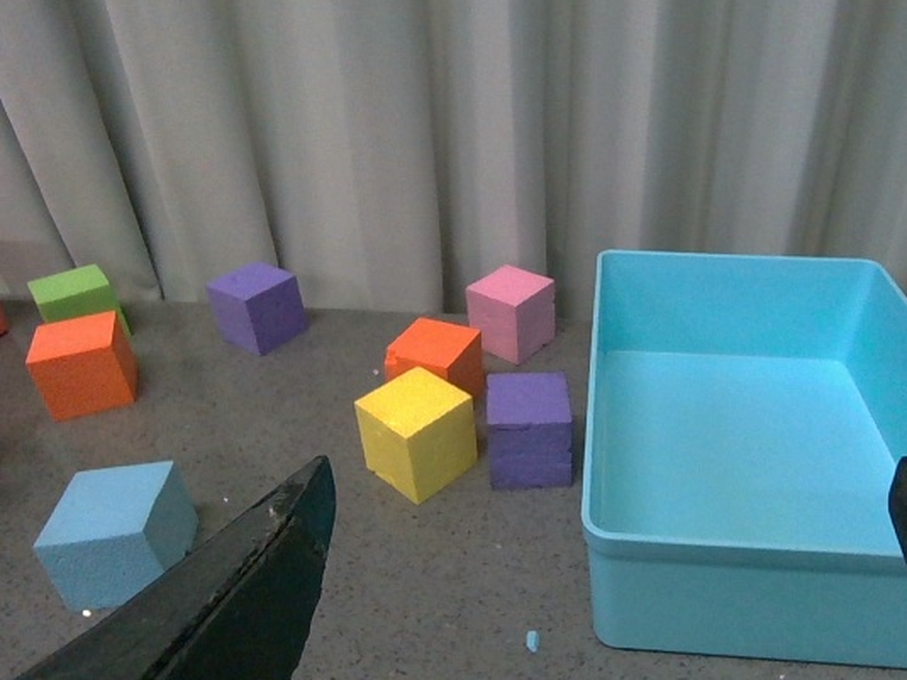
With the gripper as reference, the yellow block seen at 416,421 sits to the left.
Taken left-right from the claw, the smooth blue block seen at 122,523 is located 248 millimeters left.
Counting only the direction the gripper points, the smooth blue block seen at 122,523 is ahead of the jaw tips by 195 millimeters.
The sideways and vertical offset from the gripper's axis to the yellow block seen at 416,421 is 94 millimeters left and 213 millimeters down.
